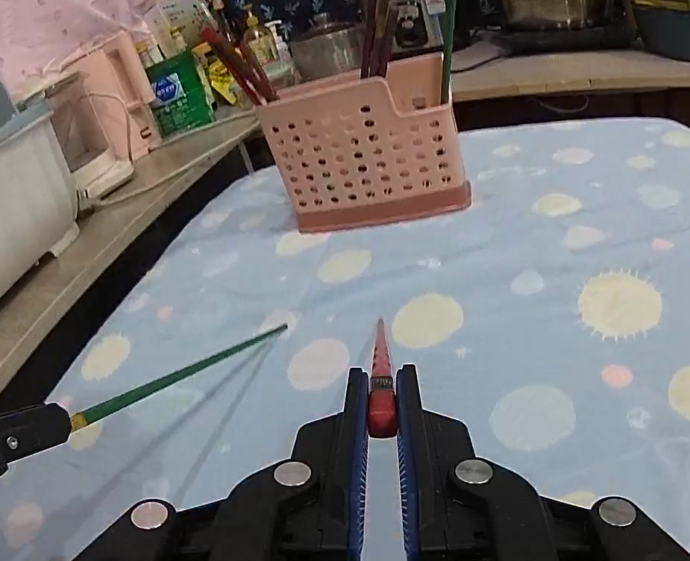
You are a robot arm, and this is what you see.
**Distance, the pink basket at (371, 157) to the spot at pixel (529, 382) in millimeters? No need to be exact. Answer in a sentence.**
The straight-line distance between the pink basket at (371, 157) and the spot at pixel (529, 382) is 255 mm.

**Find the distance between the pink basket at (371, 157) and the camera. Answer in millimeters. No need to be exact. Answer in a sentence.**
Looking through the camera, the pink basket at (371, 157) is about 419 mm away.

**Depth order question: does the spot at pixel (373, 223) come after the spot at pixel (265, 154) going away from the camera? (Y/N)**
N

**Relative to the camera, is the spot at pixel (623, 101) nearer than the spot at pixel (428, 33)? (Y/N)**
Y

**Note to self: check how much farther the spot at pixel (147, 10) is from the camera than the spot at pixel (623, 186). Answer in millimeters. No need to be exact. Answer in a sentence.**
The additional distance from the camera to the spot at pixel (147, 10), beyond the spot at pixel (623, 186), is 653 mm.

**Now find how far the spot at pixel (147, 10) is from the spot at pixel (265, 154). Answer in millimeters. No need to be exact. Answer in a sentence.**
As the crow flies, the spot at pixel (265, 154) to the spot at pixel (147, 10) is 650 mm.

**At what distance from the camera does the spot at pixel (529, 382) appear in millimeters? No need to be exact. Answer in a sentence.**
Seen from the camera, the spot at pixel (529, 382) lies at a depth of 253 mm.

